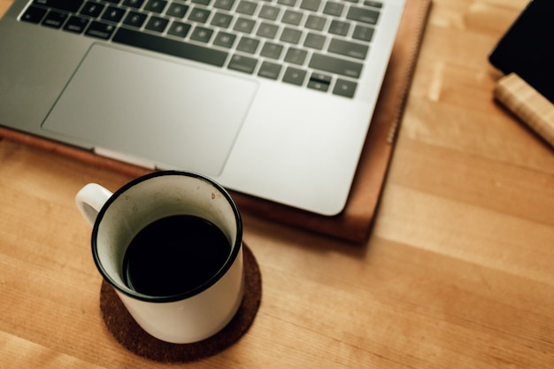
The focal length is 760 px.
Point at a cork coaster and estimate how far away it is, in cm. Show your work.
Position in the image: (187, 349)
Edge pixels: (114, 335), (257, 309)
Span in pixels = sqrt((257 - 114)^2 + (335 - 309)^2) = 145 px
Actual span ≈ 9.4 cm
Depth = focal length * actual span / span in pixels = 760 * 9.4 / 145 = 49.3 cm
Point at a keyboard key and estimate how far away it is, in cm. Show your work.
Position in the image: (170, 47)
Edge pixels: (114, 34), (226, 59)
Span in pixels = sqrt((226 - 114)^2 + (59 - 34)^2) = 115 px
Actual span ≈ 8.8 cm
Depth = focal length * actual span / span in pixels = 760 * 8.8 / 115 = 58.2 cm
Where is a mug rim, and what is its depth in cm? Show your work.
Position in the image: (199, 287)
Edge pixels: (93, 253), (242, 226)
Span in pixels = sqrt((242 - 93)^2 + (253 - 226)^2) = 151 px
Actual span ≈ 8.3 cm
Depth = focal length * actual span / span in pixels = 760 * 8.3 / 151 = 41.8 cm
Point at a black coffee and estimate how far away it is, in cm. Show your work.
Position in the image: (174, 256)
Edge pixels: (123, 273), (226, 237)
Span in pixels = sqrt((226 - 123)^2 + (273 - 237)^2) = 109 px
Actual span ≈ 6.6 cm
Depth = focal length * actual span / span in pixels = 760 * 6.6 / 109 = 46.0 cm
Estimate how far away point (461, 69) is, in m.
0.61
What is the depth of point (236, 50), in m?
0.57
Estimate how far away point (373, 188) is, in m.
0.53
